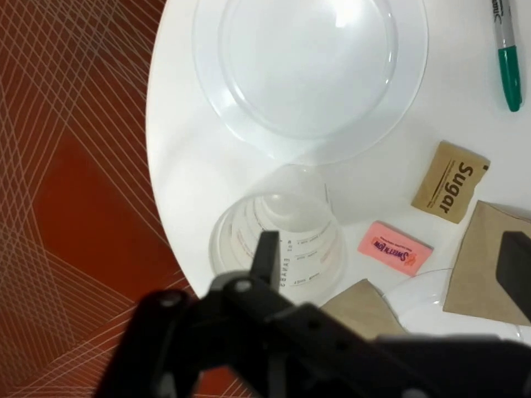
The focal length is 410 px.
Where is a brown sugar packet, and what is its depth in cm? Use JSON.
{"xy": [457, 169], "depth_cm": 34.9}
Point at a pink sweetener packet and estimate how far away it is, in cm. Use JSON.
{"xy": [386, 245], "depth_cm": 37.8}
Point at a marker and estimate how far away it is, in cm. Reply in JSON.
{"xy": [514, 80], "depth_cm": 31.5}
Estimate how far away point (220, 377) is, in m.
0.805
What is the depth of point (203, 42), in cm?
32.9
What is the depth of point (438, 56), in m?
0.322
